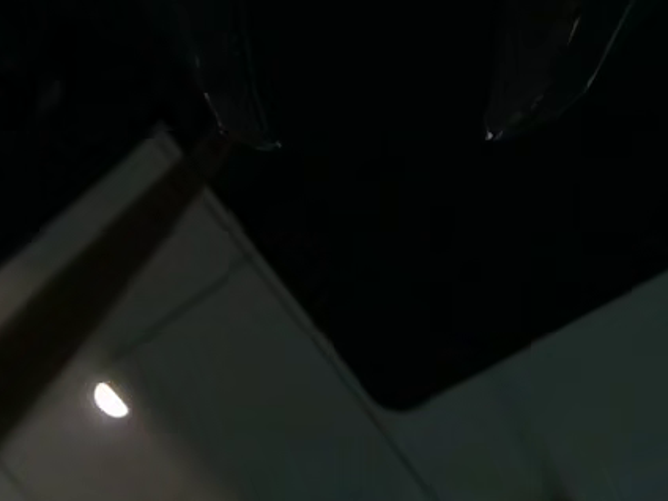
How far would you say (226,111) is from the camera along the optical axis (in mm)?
98

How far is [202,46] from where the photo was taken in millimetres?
79

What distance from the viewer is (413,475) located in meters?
0.933

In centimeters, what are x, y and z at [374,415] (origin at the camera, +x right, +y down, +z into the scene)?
(5.7, 23.4, 90.6)

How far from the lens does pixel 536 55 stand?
86 millimetres

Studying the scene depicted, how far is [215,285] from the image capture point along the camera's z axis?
2.894 ft

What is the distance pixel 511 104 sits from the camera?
0.110 metres

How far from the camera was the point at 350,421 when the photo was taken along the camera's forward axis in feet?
3.024

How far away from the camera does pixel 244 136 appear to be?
0.107 meters

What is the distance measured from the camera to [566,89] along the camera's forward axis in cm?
8.9
